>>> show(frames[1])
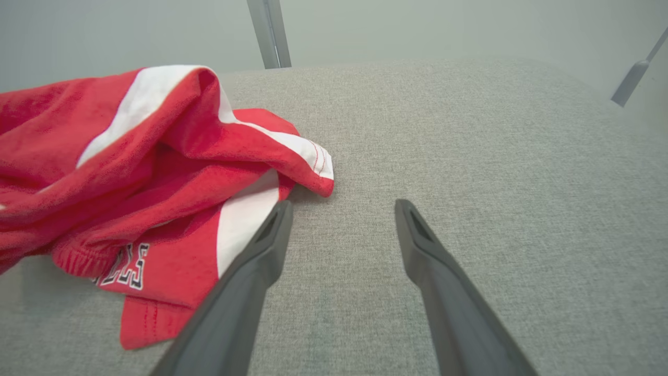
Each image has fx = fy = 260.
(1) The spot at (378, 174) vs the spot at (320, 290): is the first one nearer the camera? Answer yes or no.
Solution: No.
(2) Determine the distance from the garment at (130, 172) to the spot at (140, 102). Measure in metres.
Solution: 0.038 meters.
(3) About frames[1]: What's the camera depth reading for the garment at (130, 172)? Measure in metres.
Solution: 0.135 meters.
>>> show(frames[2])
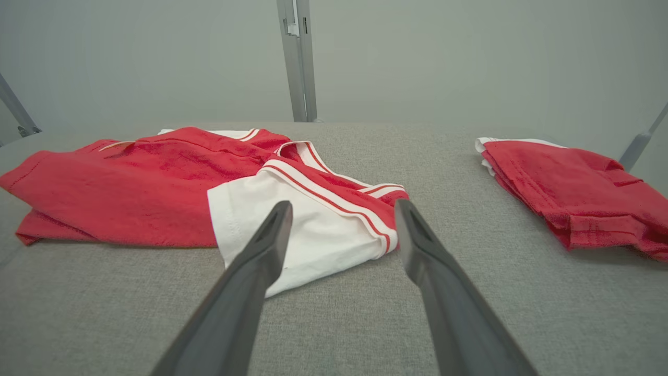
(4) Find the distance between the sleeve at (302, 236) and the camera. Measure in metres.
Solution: 0.210 meters.
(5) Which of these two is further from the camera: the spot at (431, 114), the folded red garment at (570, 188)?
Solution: The spot at (431, 114).
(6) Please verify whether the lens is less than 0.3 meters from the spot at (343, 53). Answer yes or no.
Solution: No.
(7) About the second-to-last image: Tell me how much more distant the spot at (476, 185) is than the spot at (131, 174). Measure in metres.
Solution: 0.051 meters.
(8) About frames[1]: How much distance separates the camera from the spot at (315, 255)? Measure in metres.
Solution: 0.158 meters.
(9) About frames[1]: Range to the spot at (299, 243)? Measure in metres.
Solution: 0.163 meters.
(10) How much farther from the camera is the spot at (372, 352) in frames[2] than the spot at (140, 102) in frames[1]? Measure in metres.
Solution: 0.024 meters.
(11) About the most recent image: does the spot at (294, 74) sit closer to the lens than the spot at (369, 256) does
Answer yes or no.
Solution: No.
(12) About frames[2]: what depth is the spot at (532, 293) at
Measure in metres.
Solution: 0.187 meters.
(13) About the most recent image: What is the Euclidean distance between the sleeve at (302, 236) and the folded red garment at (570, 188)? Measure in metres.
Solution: 0.243 meters.
